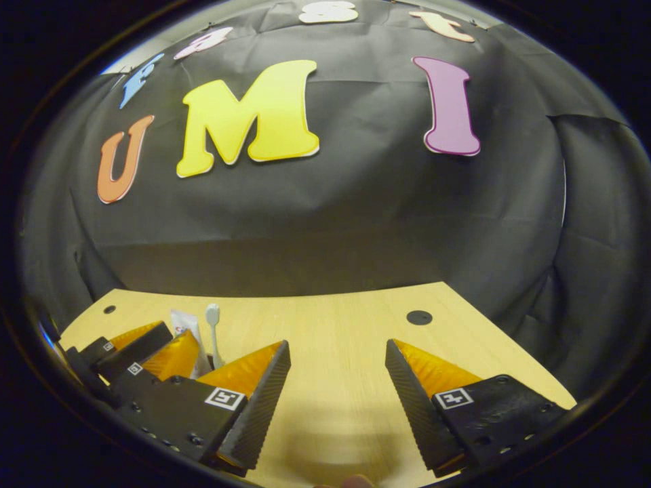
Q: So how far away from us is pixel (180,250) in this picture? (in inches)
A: Roughly 19.1 inches.
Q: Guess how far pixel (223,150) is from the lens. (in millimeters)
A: 428 millimeters, roughly.
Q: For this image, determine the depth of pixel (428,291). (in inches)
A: The depth is 19.9 inches.
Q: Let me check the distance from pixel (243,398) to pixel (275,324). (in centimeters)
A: Just about 37.1 centimeters.
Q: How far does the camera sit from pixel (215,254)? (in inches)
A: Approximately 19.4 inches.
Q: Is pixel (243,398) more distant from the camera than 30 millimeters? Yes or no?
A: Yes
